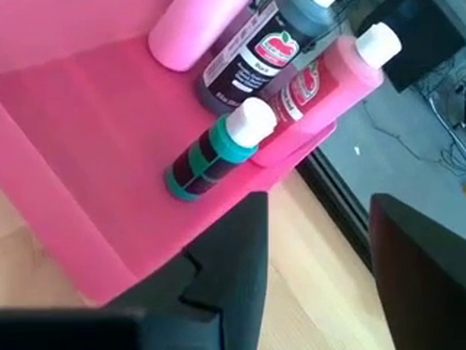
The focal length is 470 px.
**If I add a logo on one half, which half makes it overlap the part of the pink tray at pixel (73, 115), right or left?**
left

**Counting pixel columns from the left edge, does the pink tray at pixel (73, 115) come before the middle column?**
yes

